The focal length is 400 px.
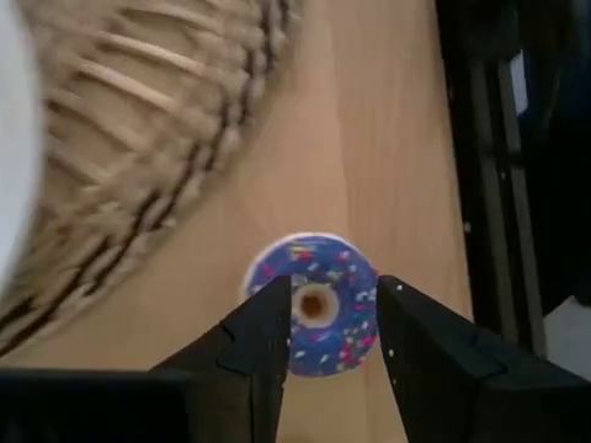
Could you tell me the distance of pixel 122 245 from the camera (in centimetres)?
13.2

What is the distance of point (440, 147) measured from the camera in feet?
0.53

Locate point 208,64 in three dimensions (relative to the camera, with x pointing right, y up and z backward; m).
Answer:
(-0.032, 0.057, -0.145)

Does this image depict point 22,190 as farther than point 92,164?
No

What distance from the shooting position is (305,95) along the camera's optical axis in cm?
15.3

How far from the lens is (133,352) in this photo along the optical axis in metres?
0.13

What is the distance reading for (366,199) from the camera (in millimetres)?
154

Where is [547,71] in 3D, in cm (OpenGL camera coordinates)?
(9.1, 5.4, -14.6)

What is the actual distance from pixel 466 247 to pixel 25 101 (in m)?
0.16

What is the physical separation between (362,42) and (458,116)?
0.160 feet

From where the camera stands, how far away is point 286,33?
0.494ft

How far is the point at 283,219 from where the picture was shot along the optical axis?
0.484 feet

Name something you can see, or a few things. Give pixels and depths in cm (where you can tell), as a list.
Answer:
- small purple sprinkled ring donut [314,303]
- wooden counter [384,147]: 15.7 cm

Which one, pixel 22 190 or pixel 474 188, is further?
pixel 474 188

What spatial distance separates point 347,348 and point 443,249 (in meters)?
0.06

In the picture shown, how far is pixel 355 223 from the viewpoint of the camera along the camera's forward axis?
0.15 meters

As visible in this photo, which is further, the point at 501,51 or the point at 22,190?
the point at 501,51

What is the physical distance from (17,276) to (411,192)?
141 mm
